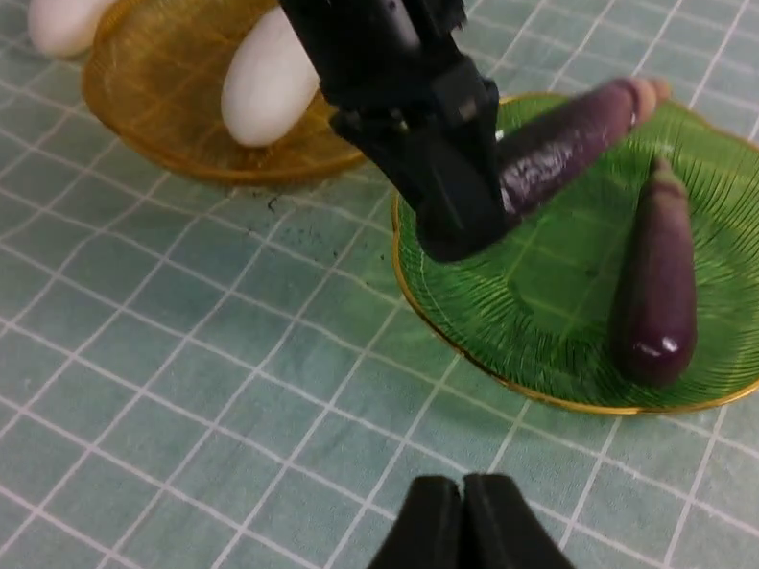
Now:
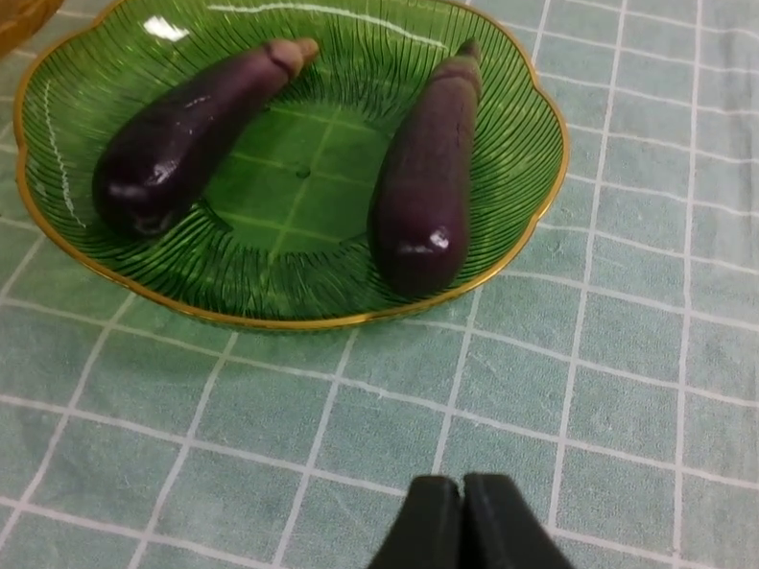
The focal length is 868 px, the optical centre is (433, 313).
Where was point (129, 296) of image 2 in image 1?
[453, 361]
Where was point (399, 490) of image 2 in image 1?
[641, 556]
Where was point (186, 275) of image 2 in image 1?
[495, 346]
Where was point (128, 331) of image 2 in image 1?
[450, 391]
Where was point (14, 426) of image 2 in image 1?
[366, 443]
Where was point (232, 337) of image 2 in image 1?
[524, 406]
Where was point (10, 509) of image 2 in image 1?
[359, 505]
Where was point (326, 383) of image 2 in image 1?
[592, 458]
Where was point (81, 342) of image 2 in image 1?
[418, 393]
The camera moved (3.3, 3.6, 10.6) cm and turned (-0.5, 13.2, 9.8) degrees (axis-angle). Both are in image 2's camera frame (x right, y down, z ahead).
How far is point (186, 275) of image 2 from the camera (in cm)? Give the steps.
Match in image 1: (495, 346)
Lens distortion: small
Corrected for the turn = (495, 346) rotated by (0.5, -13.2, -9.8) degrees = (299, 345)
Disparity in x = 299 − 186 = 113 px
Pixels from centre = 299 − 433 = -134 px
Depth = (focal length × move right − pixels from centre × move ahead) ÷ disparity = (868 × 3.3 − (-134) × 10.6) ÷ 113 = (2864.4 − (-1420.4)) ÷ 113 = 4284.8 ÷ 113 = 37.9 cm
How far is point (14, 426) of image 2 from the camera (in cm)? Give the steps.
Match in image 1: (366, 443)
Lens distortion: small
Corrected for the turn = (366, 443) rotated by (0.5, -13.2, -9.8) degrees = (183, 468)
Disparity in x = 183 − 14 = 169 px
Pixels from centre = 183 − 433 = -250 px
Depth = (focal length × move right − pixels from centre × move ahead) ÷ disparity = (868 × 3.3 − (-250) × 10.6) ÷ 169 = (2864.4 − (-2650)) ÷ 169 = 5514.4 ÷ 169 = 32.6 cm
